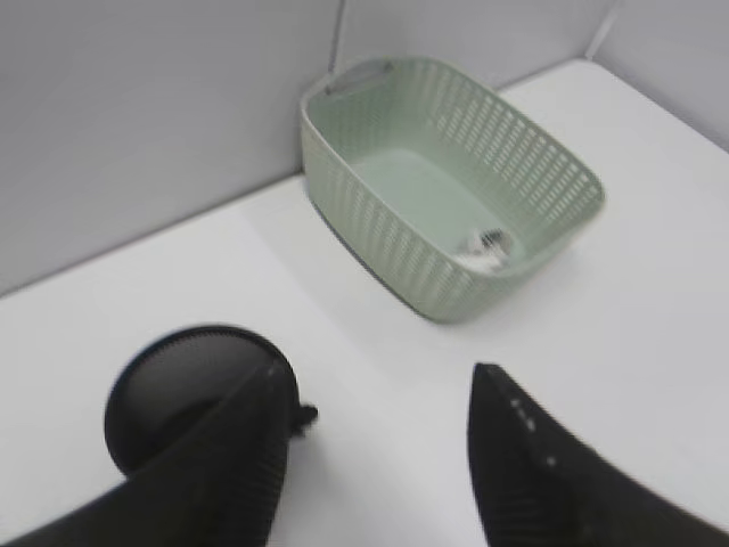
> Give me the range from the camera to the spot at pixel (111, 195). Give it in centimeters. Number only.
36.9
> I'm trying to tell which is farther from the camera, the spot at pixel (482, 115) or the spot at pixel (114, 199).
spot at pixel (482, 115)
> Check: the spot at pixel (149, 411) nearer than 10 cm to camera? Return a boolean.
False
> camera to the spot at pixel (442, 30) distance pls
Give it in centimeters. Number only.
47.9
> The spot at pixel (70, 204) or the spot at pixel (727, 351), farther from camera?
spot at pixel (727, 351)
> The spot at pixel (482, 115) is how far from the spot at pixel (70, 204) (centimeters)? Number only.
31.2
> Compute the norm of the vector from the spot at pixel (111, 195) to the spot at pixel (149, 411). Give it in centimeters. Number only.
17.3
